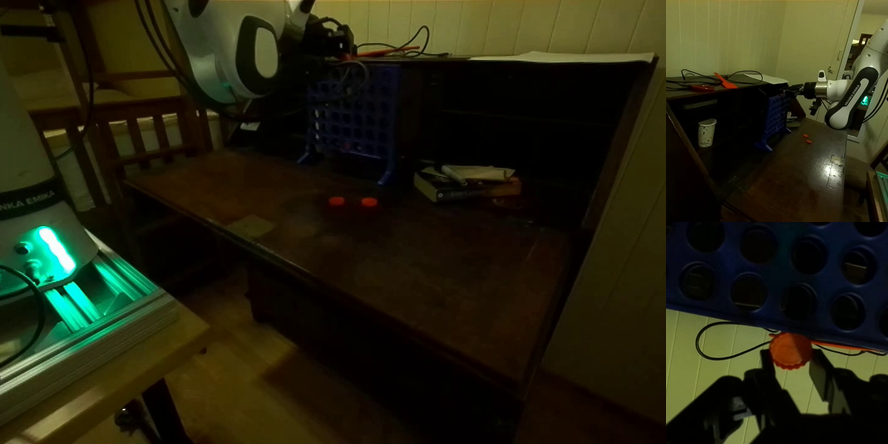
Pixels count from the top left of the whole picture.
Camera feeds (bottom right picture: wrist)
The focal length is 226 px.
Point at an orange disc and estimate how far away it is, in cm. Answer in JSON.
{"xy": [790, 350], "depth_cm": 15.4}
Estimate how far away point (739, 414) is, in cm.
12.1
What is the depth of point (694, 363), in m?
0.654
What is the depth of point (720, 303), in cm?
15.1
